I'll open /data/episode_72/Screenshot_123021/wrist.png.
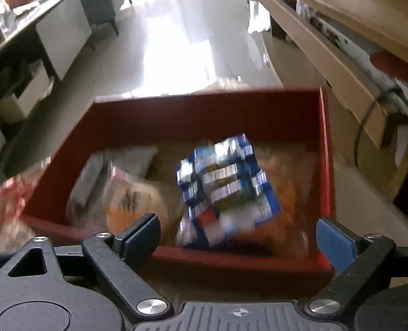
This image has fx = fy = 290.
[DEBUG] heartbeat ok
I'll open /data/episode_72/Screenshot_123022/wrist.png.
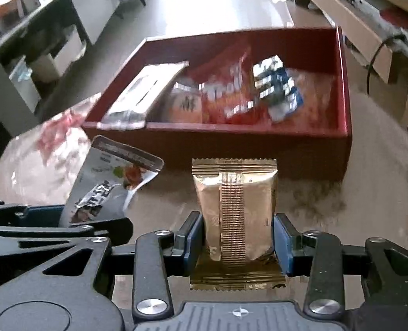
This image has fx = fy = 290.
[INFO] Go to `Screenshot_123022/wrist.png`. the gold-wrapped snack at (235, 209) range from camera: 130 millimeters
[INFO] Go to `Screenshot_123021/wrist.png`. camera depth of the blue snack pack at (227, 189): 223 millimeters
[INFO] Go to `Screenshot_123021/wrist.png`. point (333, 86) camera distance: 396 millimeters
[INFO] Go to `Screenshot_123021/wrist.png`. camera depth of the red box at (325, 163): 209 millimeters
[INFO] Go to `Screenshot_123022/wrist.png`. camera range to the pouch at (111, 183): 208 millimeters
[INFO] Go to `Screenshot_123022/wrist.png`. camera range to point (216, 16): 1262 millimeters
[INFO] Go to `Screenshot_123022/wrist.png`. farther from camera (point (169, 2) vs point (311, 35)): point (169, 2)
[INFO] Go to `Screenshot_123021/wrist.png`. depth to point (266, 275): 173 millimeters
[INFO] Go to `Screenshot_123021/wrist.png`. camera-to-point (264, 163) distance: 249 millimeters
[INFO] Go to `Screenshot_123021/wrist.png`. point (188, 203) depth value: 234 millimeters
